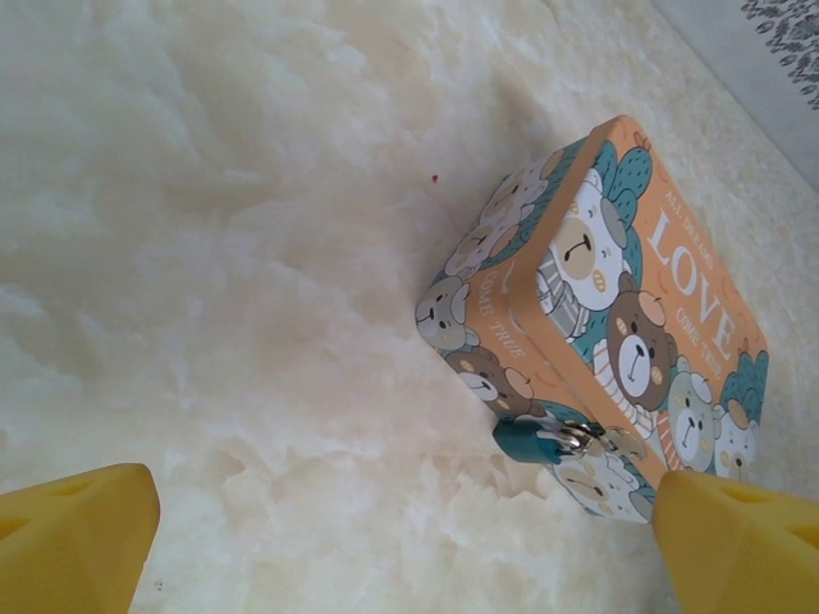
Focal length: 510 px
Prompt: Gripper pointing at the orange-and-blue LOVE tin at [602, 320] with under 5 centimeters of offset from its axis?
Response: no

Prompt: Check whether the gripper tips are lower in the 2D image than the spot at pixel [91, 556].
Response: no

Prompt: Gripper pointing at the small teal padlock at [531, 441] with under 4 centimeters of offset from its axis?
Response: no

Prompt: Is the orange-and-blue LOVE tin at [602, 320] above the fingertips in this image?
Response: yes

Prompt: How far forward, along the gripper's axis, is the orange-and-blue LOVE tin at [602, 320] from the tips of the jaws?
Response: 103 millimeters

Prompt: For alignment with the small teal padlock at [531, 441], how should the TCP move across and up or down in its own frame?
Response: right: 59 millimeters, then down: 86 millimeters

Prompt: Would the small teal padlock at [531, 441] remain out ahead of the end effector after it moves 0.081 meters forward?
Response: yes

